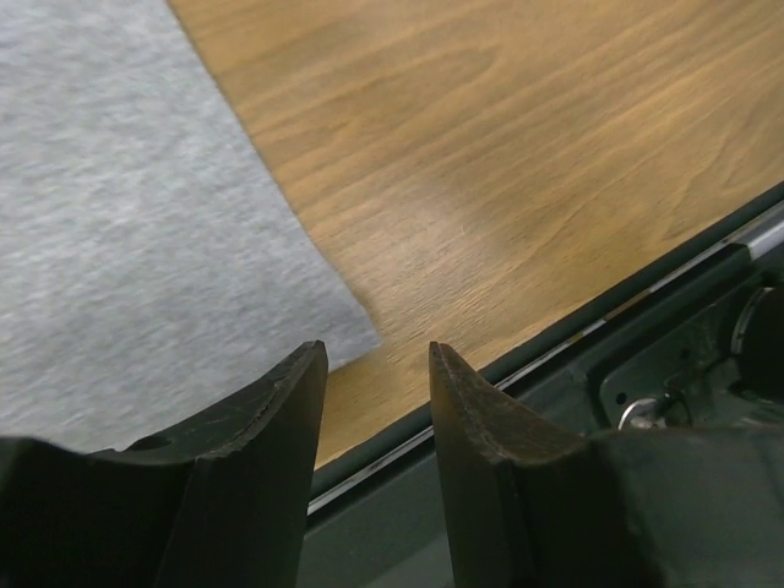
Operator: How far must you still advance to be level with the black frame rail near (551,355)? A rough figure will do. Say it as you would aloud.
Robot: four centimetres
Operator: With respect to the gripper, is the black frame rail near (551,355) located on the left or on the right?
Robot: right
